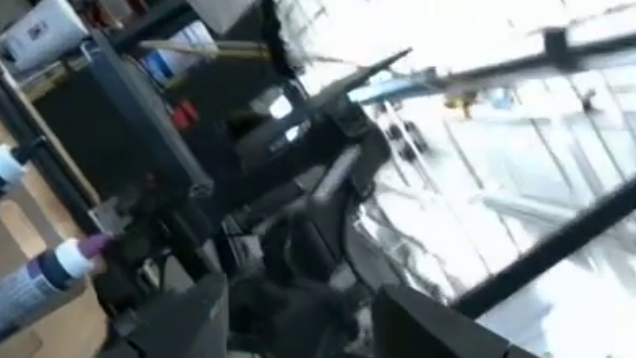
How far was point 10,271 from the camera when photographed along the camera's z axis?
414 millimetres

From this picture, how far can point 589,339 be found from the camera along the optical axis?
365.5 cm

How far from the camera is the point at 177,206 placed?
75.9cm

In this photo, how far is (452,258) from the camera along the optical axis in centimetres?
429.7

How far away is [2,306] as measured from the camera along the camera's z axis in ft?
1.219

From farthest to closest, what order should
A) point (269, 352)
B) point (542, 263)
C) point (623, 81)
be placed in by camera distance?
point (623, 81) > point (542, 263) > point (269, 352)

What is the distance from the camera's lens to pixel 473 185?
430.4 cm

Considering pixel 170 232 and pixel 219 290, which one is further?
pixel 170 232

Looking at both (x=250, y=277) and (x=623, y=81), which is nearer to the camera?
(x=250, y=277)

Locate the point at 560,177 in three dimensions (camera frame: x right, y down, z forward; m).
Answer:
(1.655, -0.004, 3.819)

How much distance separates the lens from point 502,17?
12.278ft

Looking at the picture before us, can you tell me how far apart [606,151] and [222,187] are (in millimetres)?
3411

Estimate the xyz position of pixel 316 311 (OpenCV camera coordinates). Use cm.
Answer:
(-0.2, 10.2, 40.1)

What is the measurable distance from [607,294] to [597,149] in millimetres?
977

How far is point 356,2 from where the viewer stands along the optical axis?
4383 millimetres

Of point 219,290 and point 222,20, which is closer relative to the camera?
point 219,290

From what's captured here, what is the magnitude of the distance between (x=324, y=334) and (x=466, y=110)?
162.95 inches

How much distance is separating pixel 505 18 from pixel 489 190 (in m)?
1.269

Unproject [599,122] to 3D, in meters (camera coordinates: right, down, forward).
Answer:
(1.748, -0.348, 3.516)

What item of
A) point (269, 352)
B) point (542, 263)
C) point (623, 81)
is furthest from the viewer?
point (623, 81)

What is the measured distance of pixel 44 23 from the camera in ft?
9.854

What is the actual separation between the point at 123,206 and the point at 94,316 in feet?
0.888

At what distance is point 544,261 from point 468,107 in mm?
3784
